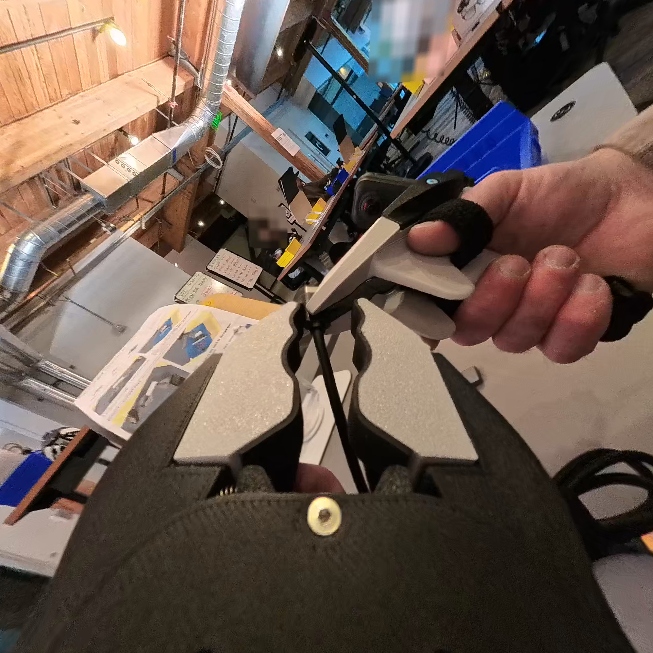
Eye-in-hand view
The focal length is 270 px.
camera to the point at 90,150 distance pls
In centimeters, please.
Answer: Around 336.9cm.
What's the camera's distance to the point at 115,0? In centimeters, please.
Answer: Its depth is about 266.4cm.
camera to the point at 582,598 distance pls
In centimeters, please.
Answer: Roughly 4.3cm.
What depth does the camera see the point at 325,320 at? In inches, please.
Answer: Roughly 5.3in.
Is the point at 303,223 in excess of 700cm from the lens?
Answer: No.
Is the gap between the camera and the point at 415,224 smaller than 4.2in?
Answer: No.
